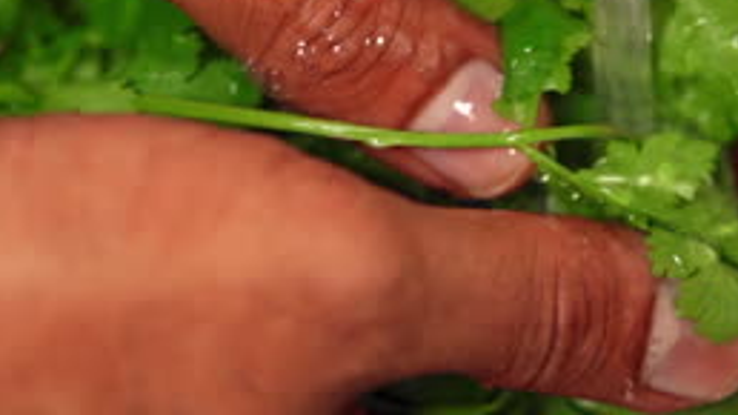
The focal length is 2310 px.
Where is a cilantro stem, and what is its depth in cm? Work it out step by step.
Position in the image: (364, 130)
Endpoints: (135, 101), (616, 135)
Apparent size = sqrt((616 - 135)**2 + (135 - 101)**2) = 482 px
Actual size ~ 6.3 cm
Distance from the camera = focal length * actual size / apparent size = 2310 * 6.3 / 482 = 30.2 cm
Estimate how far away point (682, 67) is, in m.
0.316
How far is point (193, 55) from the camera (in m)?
0.313
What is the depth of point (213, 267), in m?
0.257
